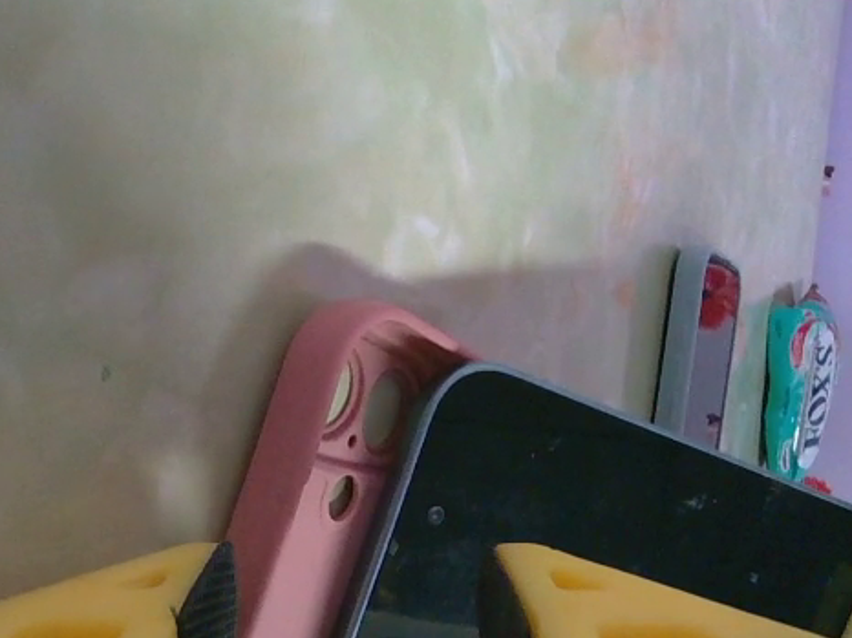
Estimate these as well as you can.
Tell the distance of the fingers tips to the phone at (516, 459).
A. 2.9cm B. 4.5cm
B

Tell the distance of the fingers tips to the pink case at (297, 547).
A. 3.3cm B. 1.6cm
B

